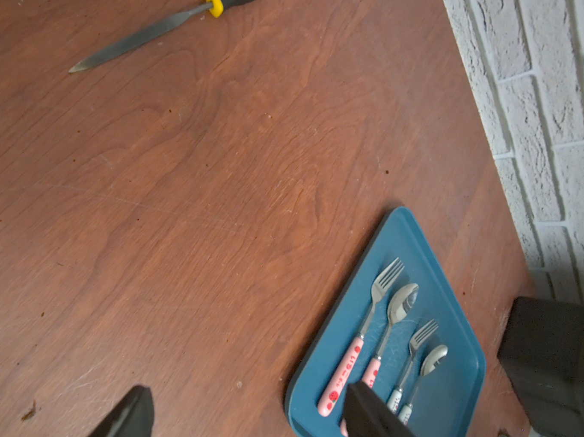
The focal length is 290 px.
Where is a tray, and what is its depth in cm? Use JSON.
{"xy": [452, 385], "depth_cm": 46.6}
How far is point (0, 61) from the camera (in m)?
0.160
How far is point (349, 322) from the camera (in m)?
0.318
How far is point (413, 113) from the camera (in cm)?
38.3
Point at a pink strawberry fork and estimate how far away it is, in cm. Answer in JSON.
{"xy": [384, 281], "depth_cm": 34.5}
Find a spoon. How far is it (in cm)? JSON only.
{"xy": [438, 353], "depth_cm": 39.6}
